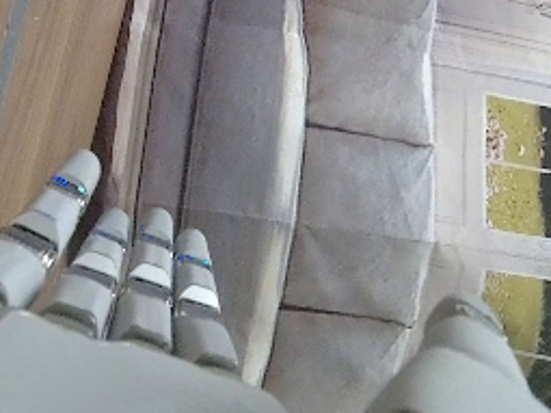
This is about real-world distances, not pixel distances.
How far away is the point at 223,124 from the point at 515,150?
0.330m

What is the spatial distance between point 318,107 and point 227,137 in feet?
0.339

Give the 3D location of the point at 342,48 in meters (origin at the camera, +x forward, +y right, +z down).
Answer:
(0.558, 0.070, -0.162)

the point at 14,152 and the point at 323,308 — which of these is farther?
the point at 323,308

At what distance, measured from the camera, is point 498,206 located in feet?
1.811

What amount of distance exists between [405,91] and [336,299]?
0.228 meters

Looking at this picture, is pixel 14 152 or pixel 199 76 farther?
pixel 199 76

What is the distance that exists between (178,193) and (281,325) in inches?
6.86

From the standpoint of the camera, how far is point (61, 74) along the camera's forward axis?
0.348 meters

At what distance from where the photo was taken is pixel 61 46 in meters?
0.335

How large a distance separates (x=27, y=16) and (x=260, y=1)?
12.66 inches

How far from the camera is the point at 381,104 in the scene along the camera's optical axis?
0.550 m

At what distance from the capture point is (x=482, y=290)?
531mm

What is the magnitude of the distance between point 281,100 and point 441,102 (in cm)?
18.6

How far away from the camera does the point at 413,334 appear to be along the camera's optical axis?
540 mm

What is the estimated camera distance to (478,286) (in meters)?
0.531

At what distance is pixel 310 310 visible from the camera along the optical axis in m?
0.527

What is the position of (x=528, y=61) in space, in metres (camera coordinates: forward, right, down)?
(0.609, 0.291, -0.155)

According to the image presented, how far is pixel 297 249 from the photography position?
51.2 cm

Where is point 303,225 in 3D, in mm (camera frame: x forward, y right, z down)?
(509, 26, 20)
